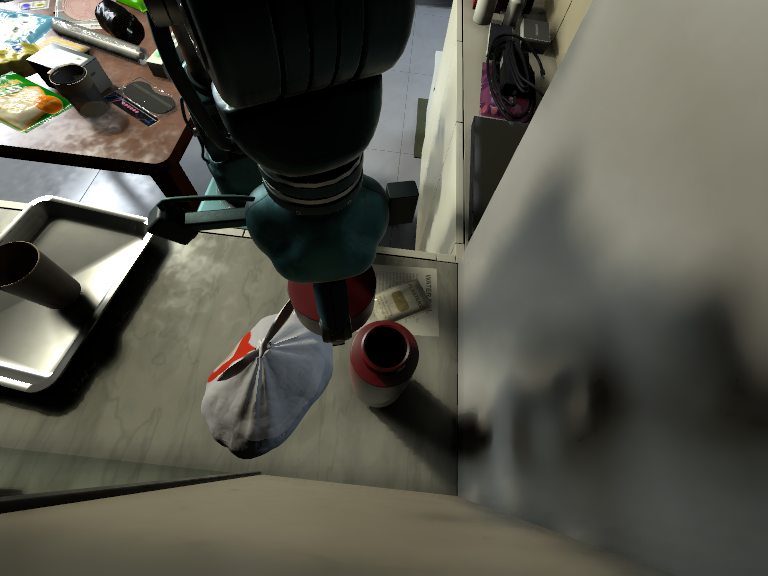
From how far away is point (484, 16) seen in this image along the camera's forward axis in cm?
112.6

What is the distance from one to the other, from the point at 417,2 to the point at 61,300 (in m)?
3.409

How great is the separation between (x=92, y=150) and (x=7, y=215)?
0.946 ft

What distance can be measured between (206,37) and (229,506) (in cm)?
24.6

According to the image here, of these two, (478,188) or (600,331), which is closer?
(600,331)

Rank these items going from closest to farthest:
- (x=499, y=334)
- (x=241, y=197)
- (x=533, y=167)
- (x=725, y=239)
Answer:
(x=725, y=239), (x=241, y=197), (x=533, y=167), (x=499, y=334)

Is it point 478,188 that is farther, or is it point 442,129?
point 442,129

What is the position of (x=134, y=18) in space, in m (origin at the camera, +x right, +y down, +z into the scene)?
(-0.767, -0.829, 1.057)

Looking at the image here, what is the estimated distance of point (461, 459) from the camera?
1.755 ft

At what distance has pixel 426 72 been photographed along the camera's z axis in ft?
8.011

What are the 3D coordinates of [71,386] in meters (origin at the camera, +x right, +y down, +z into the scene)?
(-0.515, 0.162, 0.566)

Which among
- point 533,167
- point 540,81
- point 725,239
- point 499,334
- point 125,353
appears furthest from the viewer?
point 540,81

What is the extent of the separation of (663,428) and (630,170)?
0.537 feet

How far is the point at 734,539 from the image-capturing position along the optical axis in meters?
0.144

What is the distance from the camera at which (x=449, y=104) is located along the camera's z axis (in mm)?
1094

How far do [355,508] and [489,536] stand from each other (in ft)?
0.351

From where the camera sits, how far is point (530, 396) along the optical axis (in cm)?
33.6

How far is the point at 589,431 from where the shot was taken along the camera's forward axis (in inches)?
9.57

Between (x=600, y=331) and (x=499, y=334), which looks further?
(x=499, y=334)

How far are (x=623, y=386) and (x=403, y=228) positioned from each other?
1.645 metres

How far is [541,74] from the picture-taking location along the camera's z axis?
3.409ft

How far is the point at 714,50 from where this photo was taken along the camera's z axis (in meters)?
0.181

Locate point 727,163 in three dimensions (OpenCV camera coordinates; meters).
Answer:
(0.166, -0.060, 0.166)
